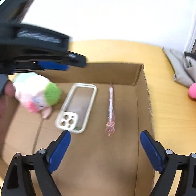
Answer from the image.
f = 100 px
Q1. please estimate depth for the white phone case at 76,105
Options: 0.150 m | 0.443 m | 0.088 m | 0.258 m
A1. 0.258 m

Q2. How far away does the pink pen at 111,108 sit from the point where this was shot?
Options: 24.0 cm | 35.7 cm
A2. 24.0 cm

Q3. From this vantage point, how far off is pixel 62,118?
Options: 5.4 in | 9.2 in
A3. 9.2 in

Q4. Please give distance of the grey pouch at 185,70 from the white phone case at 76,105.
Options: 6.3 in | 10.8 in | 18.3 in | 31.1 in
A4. 18.3 in

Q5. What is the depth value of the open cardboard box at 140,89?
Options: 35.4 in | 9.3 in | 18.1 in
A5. 9.3 in

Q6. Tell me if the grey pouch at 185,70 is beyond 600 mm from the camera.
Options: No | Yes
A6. No

